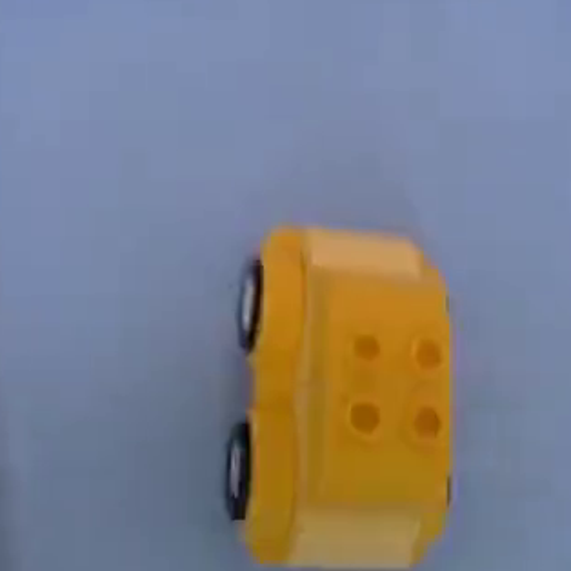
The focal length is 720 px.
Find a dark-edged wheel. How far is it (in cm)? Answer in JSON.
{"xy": [237, 479], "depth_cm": 20.7}
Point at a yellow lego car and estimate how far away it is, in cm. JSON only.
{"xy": [339, 457], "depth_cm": 18.0}
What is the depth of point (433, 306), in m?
0.196
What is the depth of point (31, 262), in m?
0.232
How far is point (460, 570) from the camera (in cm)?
23.3
